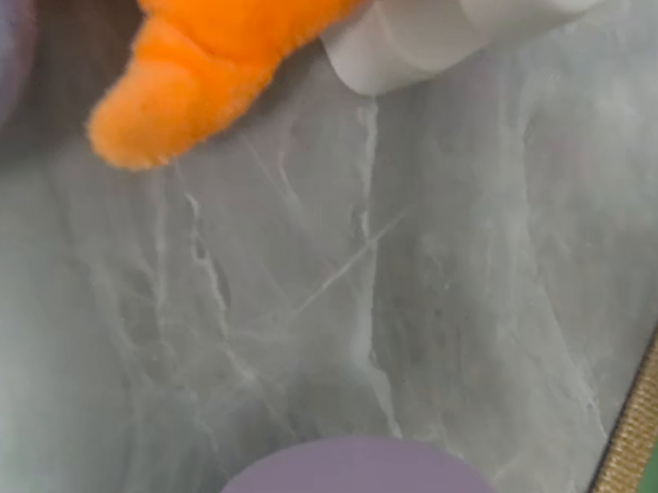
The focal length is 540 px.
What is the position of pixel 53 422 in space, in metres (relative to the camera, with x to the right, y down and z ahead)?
(-0.048, 0.029, 0.097)

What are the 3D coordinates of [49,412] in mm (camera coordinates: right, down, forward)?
(-48, 27, 97)

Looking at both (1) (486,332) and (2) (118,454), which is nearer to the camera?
(2) (118,454)

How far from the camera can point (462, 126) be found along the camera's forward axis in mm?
130

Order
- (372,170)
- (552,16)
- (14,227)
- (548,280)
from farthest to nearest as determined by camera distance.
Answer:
(548,280) > (372,170) > (14,227) > (552,16)

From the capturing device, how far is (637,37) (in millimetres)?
152

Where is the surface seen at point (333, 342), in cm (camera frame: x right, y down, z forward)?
(0.1, 2.0, 11.8)

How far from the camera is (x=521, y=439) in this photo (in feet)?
0.460

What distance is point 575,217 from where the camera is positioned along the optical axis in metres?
0.145

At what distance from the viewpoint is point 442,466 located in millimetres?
84

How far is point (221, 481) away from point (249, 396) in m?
0.017

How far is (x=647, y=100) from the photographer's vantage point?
0.508 feet

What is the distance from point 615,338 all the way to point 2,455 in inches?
5.95

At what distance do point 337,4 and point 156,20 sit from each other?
26mm

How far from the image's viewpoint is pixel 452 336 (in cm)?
13.0

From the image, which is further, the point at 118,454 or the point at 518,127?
the point at 518,127

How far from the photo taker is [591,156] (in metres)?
0.147

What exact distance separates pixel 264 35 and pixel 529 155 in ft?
0.270

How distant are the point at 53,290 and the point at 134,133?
0.033 m

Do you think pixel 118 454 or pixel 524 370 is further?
pixel 524 370

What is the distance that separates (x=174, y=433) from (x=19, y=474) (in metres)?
0.026

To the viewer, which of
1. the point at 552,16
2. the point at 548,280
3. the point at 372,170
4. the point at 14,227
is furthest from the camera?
the point at 548,280

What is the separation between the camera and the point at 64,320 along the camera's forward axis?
98 mm
